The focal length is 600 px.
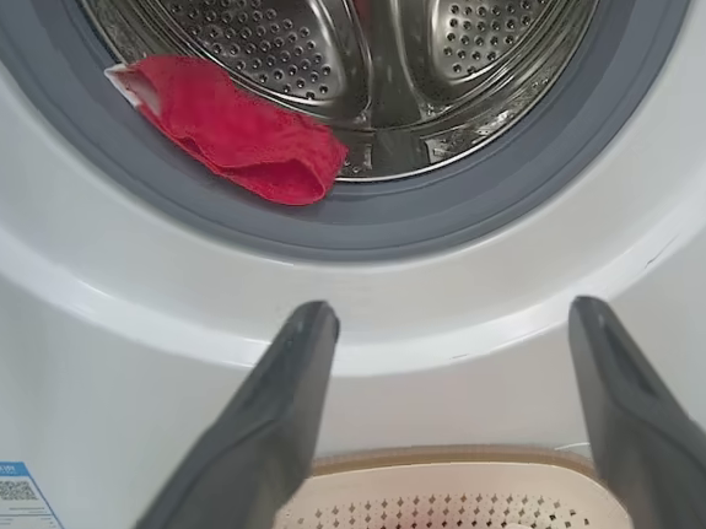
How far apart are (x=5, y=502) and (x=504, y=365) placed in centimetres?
38.8

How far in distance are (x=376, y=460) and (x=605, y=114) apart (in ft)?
0.975

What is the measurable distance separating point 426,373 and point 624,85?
231 millimetres

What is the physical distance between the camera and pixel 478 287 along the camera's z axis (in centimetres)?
38.0

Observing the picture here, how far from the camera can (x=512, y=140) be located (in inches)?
13.90

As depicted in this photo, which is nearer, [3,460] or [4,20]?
[4,20]

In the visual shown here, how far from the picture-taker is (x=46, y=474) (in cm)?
46.5

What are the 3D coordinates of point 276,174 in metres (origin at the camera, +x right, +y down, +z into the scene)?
(-0.044, -0.054, 0.370)

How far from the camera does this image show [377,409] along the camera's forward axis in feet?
1.451

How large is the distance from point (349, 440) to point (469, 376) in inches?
4.30

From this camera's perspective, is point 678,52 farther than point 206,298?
No

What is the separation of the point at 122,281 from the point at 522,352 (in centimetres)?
26.1

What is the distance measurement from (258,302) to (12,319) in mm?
141

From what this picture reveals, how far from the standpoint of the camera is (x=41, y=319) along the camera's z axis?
382mm

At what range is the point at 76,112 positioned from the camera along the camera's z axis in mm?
330

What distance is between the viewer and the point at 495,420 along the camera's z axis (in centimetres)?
43.8

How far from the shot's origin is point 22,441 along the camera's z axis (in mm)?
446

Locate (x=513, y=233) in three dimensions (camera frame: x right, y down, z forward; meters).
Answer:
(0.099, -0.019, 0.355)

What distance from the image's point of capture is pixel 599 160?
1.071ft

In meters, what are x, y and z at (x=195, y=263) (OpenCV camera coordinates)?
(-0.094, -0.001, 0.386)
